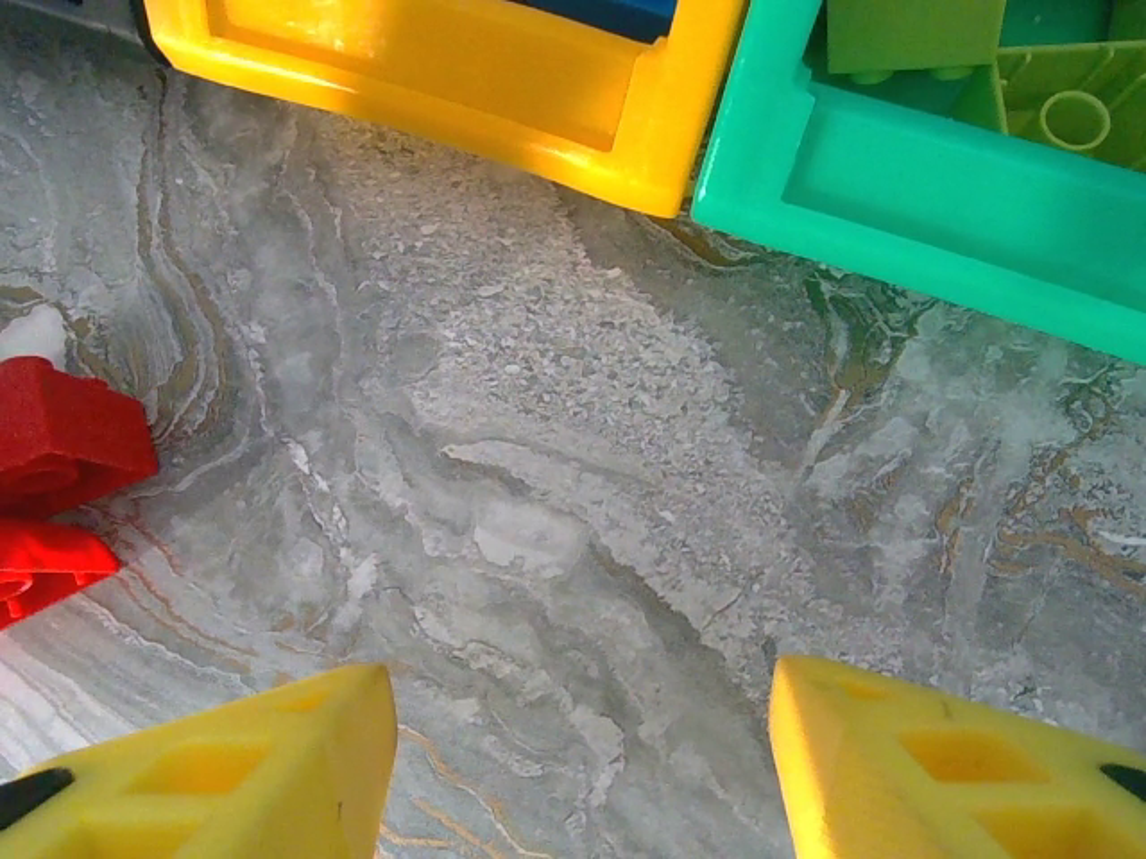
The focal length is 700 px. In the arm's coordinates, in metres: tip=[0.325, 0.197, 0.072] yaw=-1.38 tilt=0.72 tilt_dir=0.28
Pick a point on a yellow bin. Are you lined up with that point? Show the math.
Yellow bin: pixel (598, 111)
Where the gripper would land, going straight down: (604, 669)
Gap right in the image ≈ 0.004 m
Gap up in the image ≈ 0.101 m
Image right, in the arm's axes = (cos(yaw), sin(yaw)) = (cos(-1.38), sin(-1.38)) = (0.190, -0.982)
Image up, in the arm's axes = (-sin(yaw), cos(yaw)) = (0.982, 0.190)
Move = gap right × image right + gap up × image up = 0.004 × (0.190, -0.982) + 0.101 × (0.982, 0.190) = (0.100, 0.015) m
Goal = tip + move = (0.325, 0.197) + (0.100, 0.015) = (0.425, 0.212) m
Distance to move = √(0.100² + 0.015²) = 0.101 m
Lined up (within 0.02 m)? 0.101 ≥ 0.02, so no
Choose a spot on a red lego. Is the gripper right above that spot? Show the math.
Red lego: pixel (74, 437)
Where the gripper would land, going straight down: (604, 669)
Gap right in the image ≈ -0.104 m
Gap up in the image ≈ 0.047 m
Image right, in the arm's axes = (cos(yaw), sin(yaw)) = (cos(-1.38), sin(-1.38)) = (0.190, -0.982)
Image up, in the arm's axes = (-sin(yaw), cos(yaw)) = (0.982, 0.190)
Move = gap right × image right + gap up × image up = -0.104 × (0.190, -0.982) + 0.047 × (0.982, 0.190) = (0.026, 0.111) m
Goal = tip + move = (0.325, 0.197) + (0.026, 0.111) = (0.351, 0.308) m
Distance to move = √(0.026² + 0.111²) = 0.114 m
Lined up (within 0.02 m)? 0.114 ≥ 0.02, so no
